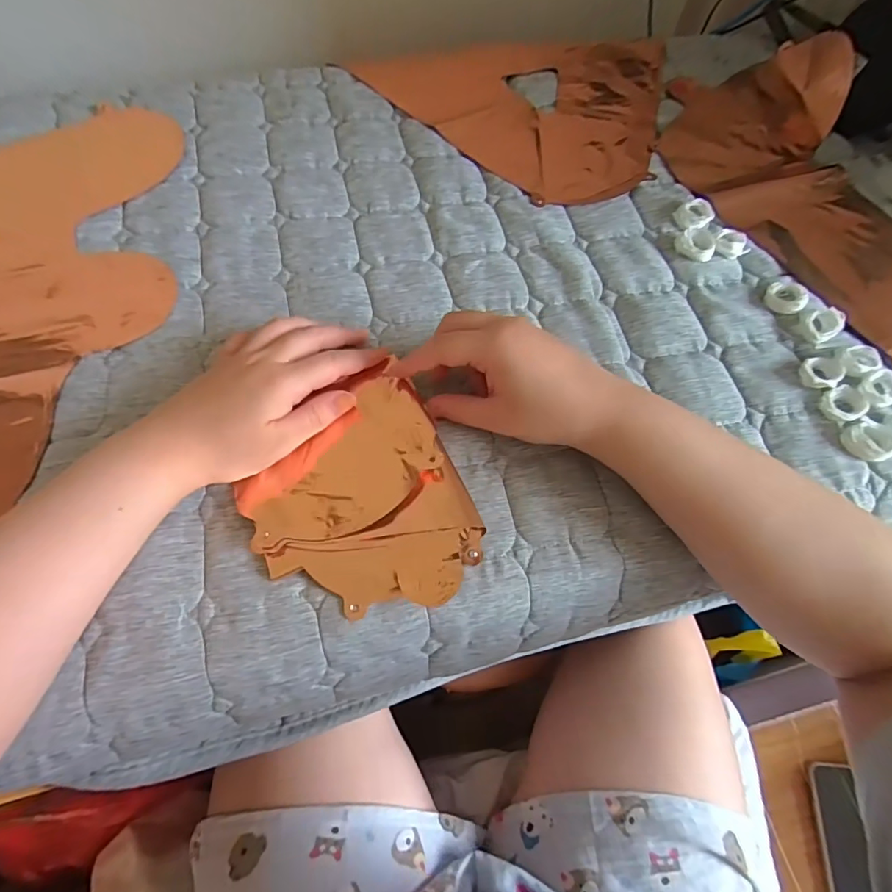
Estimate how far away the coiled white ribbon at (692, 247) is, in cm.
43.2
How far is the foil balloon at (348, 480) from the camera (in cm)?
31.9
